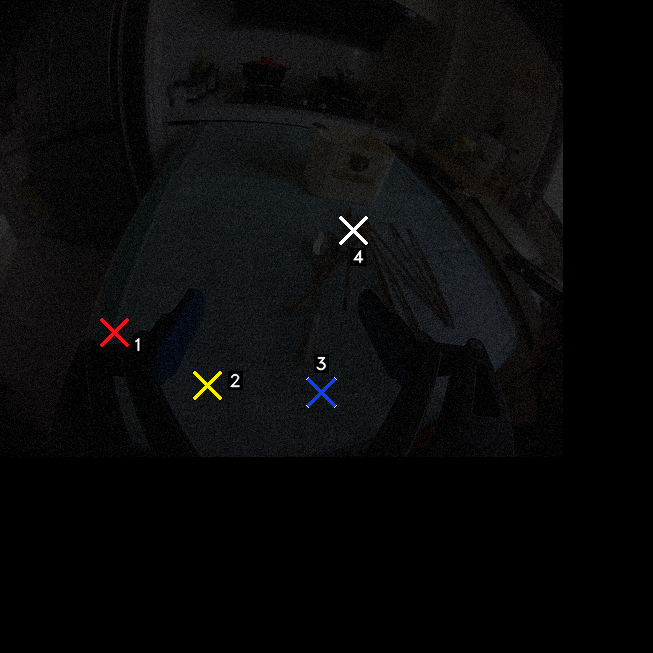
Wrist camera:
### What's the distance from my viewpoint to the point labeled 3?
approximately 7.3 in

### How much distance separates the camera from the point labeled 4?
approximately 14.9 in

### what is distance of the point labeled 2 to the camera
approximately 6.9 in

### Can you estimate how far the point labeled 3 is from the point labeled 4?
approximately 10.9 in

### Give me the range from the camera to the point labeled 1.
approximately 7.3 in

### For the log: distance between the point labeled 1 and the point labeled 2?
approximately 5.2 in

